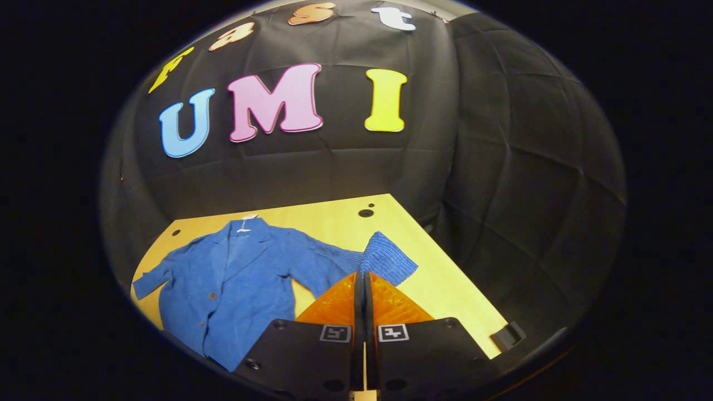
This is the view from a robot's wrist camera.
A straight line from the blue button-front jacket at (234, 281) to the surface at (268, 155) would be 498 millimeters long.
The distance from the camera to the yellow table at (440, 284) comes out to 292 millimeters.
Of the blue button-front jacket at (234, 281) and the surface at (280, 197), the camera is closer to the blue button-front jacket at (234, 281).
Relative to the camera, the surface at (407, 164) sits at a depth of 732 millimeters.
The distance from the yellow table at (440, 284) to the surface at (366, 164) is 557 millimeters.
The surface at (355, 176) is at a depth of 718 millimeters.
Seen from the camera, the surface at (366, 164) lies at a depth of 696 millimeters.
The surface at (268, 155) is at a depth of 577 millimeters.
